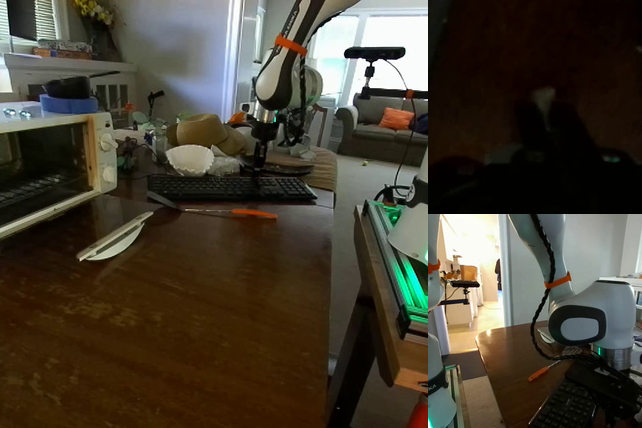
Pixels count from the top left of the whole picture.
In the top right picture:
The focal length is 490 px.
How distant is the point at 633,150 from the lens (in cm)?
18.8

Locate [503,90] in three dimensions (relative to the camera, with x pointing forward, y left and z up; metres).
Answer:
(0.175, 0.011, 0.006)

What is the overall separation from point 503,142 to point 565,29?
0.048m

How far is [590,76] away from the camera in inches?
6.87

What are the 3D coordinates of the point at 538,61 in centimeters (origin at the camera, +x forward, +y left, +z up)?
(17.1, -0.1, 1.6)

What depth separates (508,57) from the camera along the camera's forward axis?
0.170 meters

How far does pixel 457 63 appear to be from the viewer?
170mm

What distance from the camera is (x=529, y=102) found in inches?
6.87

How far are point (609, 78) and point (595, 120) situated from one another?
1.7cm

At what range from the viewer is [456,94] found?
0.574 feet

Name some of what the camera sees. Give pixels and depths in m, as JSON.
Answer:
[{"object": "small stone", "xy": [544, 98], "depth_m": 0.177}]

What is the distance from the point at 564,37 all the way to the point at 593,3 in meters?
0.014

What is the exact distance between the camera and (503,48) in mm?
168

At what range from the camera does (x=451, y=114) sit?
178 mm

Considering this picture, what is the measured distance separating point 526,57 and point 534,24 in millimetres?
12
